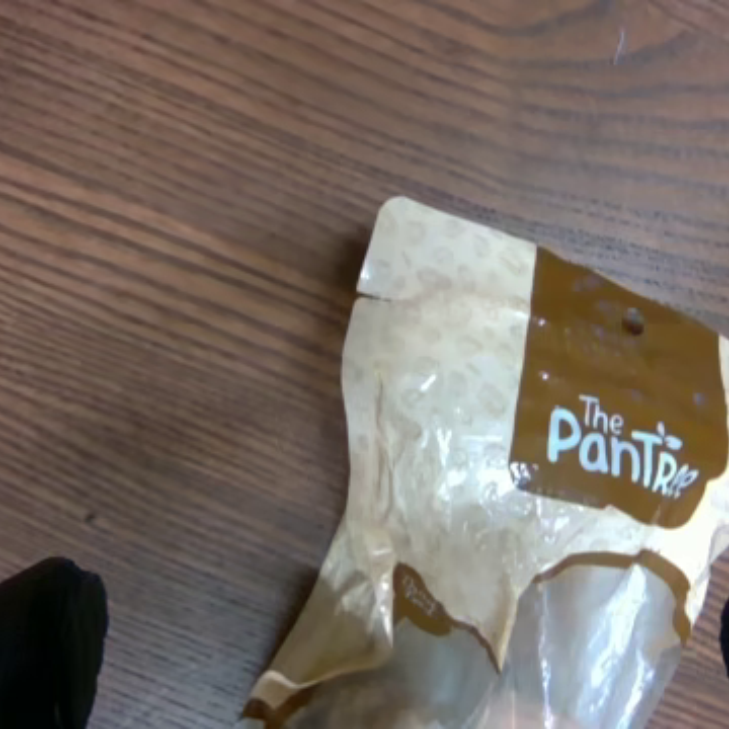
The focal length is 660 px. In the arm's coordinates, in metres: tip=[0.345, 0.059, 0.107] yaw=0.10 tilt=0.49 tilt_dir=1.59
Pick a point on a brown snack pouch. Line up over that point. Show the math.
Brown snack pouch: pixel (574, 428)
Going straight down, the gripper lands at: (390, 513)
Gap right in the picture ≈ 0.044 m
Gap up in the picture ≈ 0.022 m
Picture right, in the arm's axes = (cos(yaw), sin(yaw)) = (cos(0.10), sin(0.10)) = (0.995, 0.100)
Picture up, in the arm's axes = (-sin(yaw), cos(yaw)) = (-0.100, 0.995)
Move = gap right × picture right + gap up × picture up = 0.044 × (0.995, 0.100) + 0.022 × (-0.100, 0.995) = (0.042, 0.026) m
Goal = tip + move = (0.345, 0.059) + (0.042, 0.026) = (0.387, 0.085) m
Distance to move = √(0.042² + 0.026²) = 0.049 m
Lined up to begin with (within 0.02 m)? 0.049 ≥ 0.02, so no
